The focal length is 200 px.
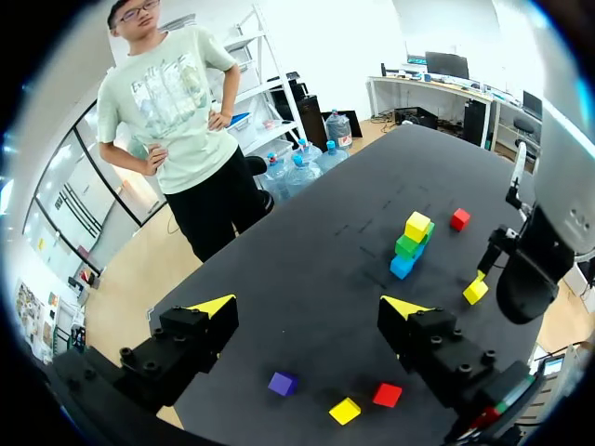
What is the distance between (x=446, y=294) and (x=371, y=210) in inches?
9.47

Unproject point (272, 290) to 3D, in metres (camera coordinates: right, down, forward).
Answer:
(-0.064, 0.119, 0.352)

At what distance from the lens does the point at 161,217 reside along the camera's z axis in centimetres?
235.5

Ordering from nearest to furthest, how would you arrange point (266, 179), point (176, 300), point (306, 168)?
point (176, 300), point (306, 168), point (266, 179)

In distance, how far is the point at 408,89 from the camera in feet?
7.100

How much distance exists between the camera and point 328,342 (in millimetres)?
264

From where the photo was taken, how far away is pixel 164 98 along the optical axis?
334 millimetres

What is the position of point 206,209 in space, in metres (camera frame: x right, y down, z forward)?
(-0.347, -0.061, 0.615)

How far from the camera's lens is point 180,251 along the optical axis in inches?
66.91

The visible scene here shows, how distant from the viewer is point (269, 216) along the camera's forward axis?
49.4 cm

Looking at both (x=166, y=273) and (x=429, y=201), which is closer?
(x=429, y=201)

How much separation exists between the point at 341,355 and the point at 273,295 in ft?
0.535

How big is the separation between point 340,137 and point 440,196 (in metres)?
1.807

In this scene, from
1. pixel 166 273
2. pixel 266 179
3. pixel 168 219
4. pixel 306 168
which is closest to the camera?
pixel 306 168

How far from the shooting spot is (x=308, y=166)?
4.230 ft

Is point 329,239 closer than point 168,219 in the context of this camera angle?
Yes

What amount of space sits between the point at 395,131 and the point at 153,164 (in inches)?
33.21

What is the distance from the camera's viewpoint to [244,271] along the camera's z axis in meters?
0.397

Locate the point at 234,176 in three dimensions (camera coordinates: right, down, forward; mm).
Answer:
(-262, -185, 662)

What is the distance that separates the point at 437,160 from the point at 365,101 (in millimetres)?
2433

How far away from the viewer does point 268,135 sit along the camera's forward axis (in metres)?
1.460

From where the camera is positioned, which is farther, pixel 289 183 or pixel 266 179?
pixel 266 179

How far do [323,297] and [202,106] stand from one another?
1.994ft
